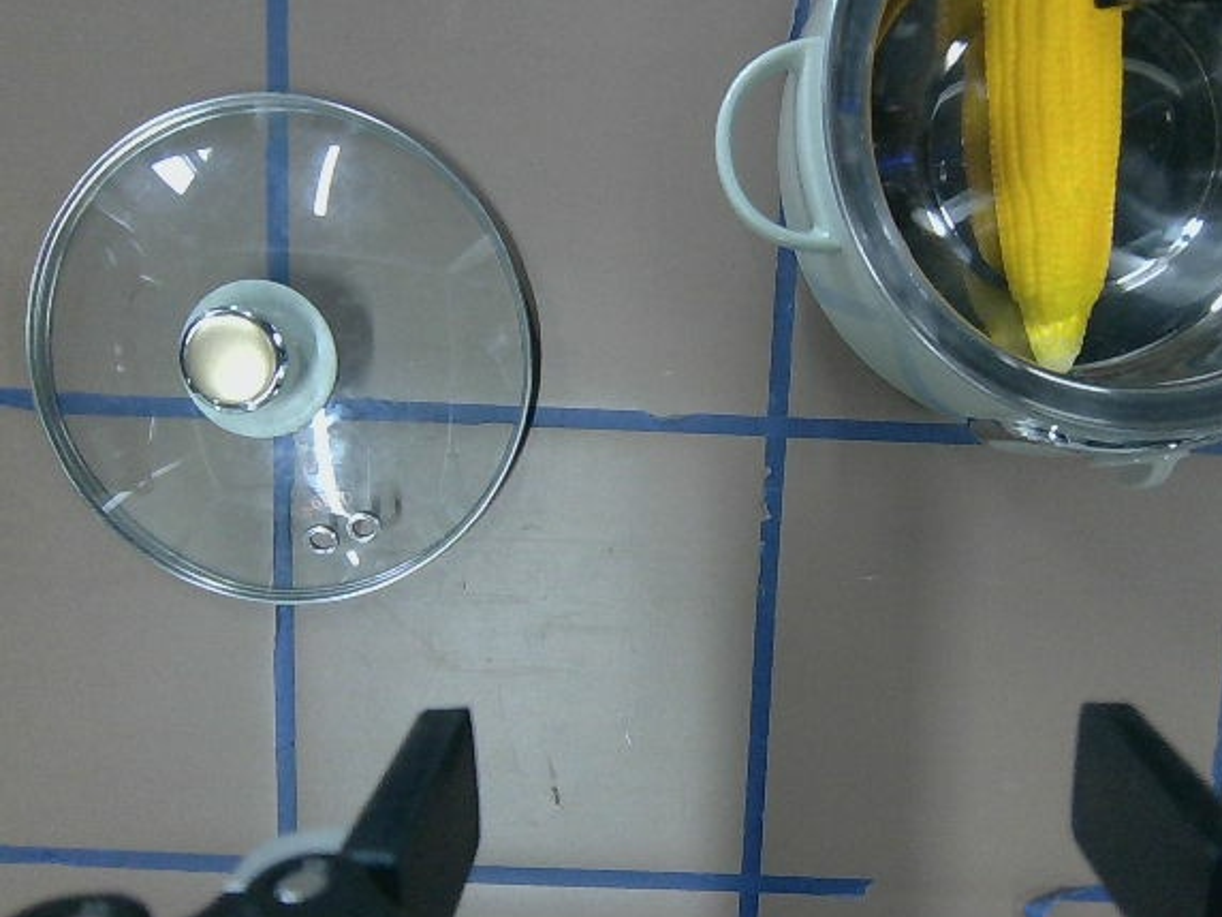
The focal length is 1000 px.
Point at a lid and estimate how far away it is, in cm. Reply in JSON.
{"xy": [283, 336], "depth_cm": 43.1}
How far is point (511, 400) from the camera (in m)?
0.48
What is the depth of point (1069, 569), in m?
0.50
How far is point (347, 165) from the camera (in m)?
0.47
